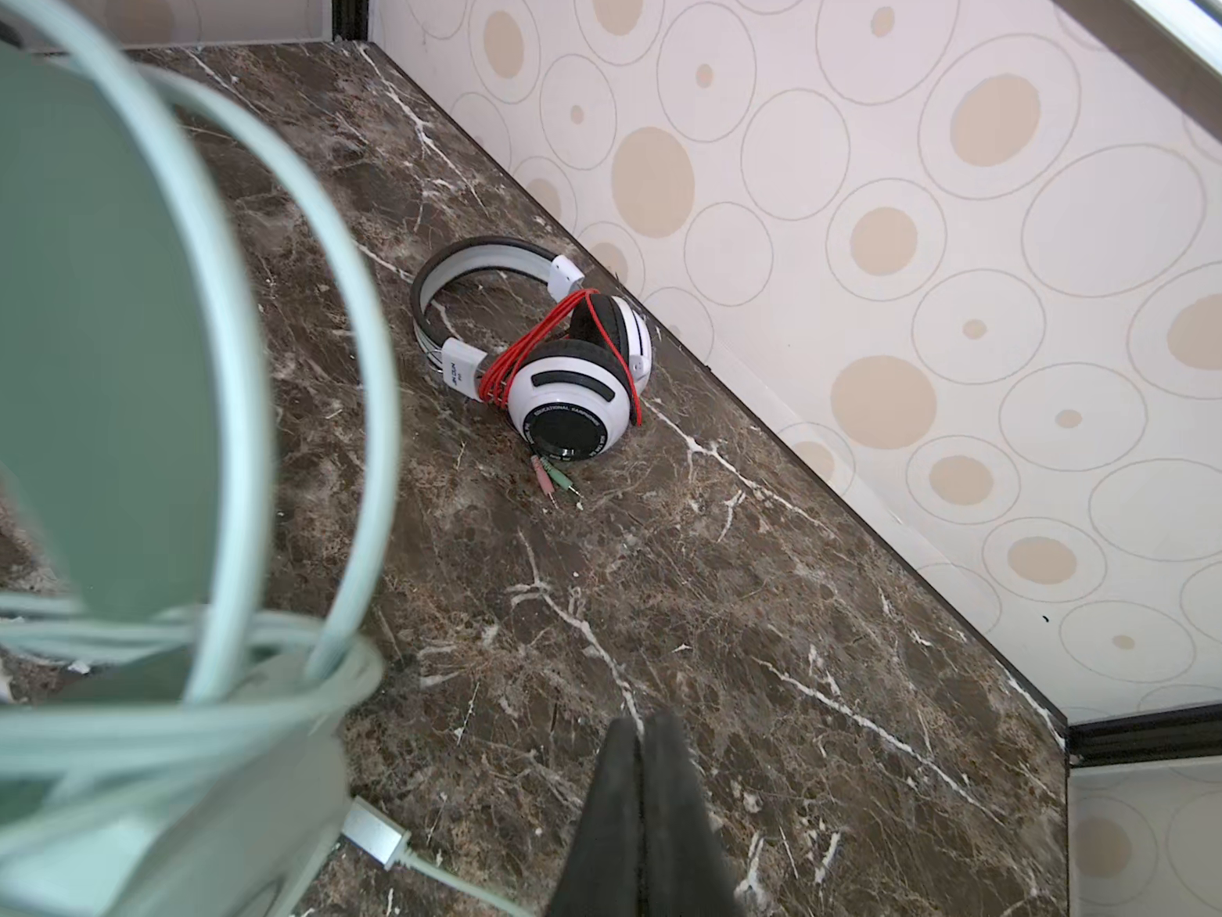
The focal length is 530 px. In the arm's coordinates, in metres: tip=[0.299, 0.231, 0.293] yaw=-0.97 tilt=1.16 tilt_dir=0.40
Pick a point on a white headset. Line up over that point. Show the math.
White headset: at (569, 386)
Where the gripper would land: (429, 830)
Gap right in the picture ~ 0.029 m
Gap up in the picture ~ 0.249 m
Picture right, in the arm's axes = (cos(yaw), sin(yaw)) = (cos(-0.97), sin(-0.97)) = (0.565, -0.825)
Picture up, in the arm's axes = (-sin(yaw), cos(yaw)) = (0.825, 0.565)
Move = gap right * picture right + gap up * picture up = 0.029 * (0.565, -0.825) + 0.249 * (0.825, 0.565) = (0.222, 0.117) m
Target = tip + move = (0.299, 0.231) + (0.222, 0.117) = (0.521, 0.348) m
Length of the move = sqrt(0.222**2 + 0.117**2) = 0.251 m
Lined up before moving (within 0.02 m)? 0.251 >= 0.02, so no
